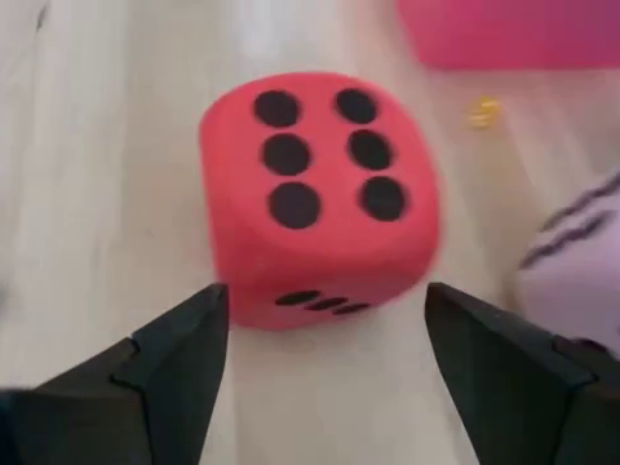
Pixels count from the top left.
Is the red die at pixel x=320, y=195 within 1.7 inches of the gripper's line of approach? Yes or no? yes
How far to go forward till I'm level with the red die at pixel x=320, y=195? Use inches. 1.4
